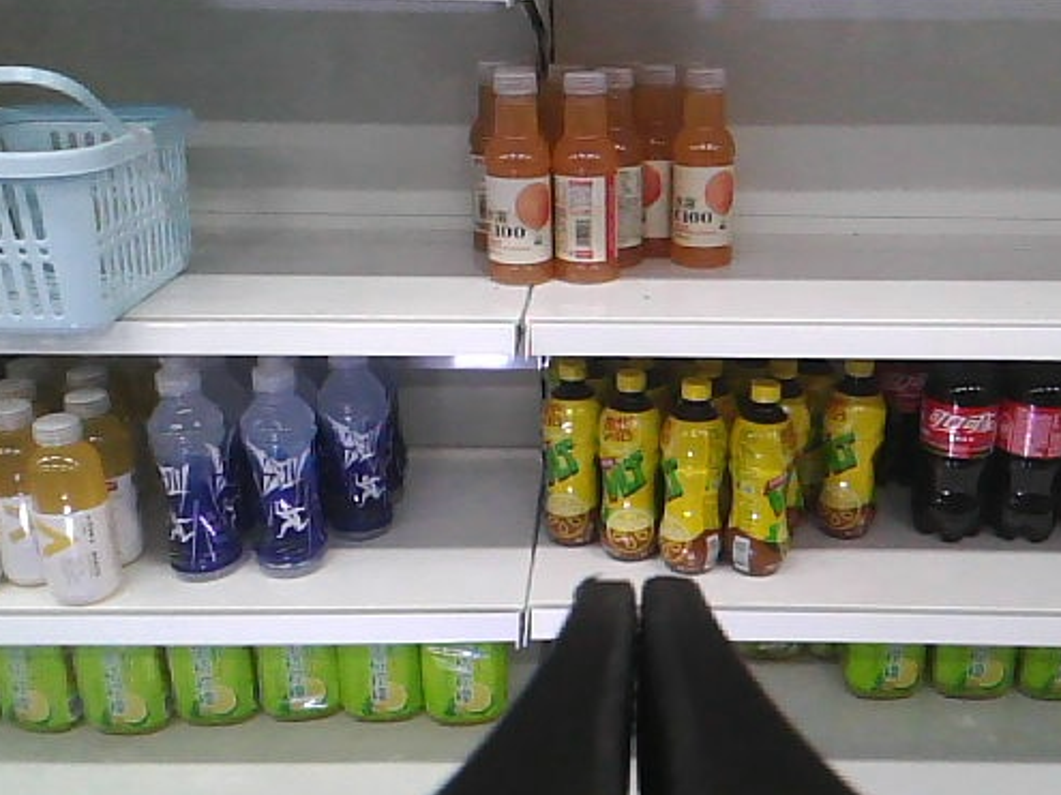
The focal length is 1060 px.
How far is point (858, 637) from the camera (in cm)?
104.5
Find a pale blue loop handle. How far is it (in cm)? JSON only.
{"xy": [28, 80], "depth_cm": 80.8}
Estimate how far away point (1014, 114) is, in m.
1.213
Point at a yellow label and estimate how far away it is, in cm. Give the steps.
Position in the image: (761, 451)
Edges: (734, 481), (787, 481)
Size in the image = 787 − 734 = 53 px
Physical size ≈ 5.3 cm
Depth = focal length × physical size ÷ size in the image = 1060 × 5.3 ÷ 53 = 106.0 cm
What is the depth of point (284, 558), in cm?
93.3
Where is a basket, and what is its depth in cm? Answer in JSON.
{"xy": [67, 193], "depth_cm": 83.8}
